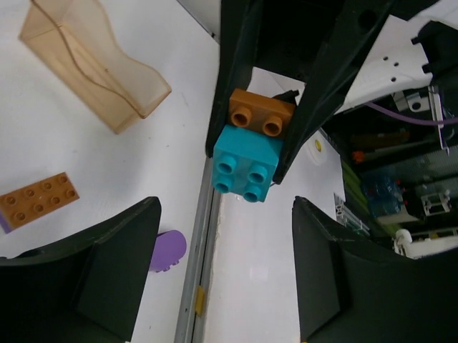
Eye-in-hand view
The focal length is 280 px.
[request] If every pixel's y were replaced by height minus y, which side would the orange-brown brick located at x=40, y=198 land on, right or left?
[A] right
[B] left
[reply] [B]
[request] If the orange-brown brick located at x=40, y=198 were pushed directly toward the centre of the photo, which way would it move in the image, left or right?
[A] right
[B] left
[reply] [A]
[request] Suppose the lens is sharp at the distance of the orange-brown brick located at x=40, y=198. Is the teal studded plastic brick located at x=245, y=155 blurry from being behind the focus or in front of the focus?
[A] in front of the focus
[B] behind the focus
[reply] [A]
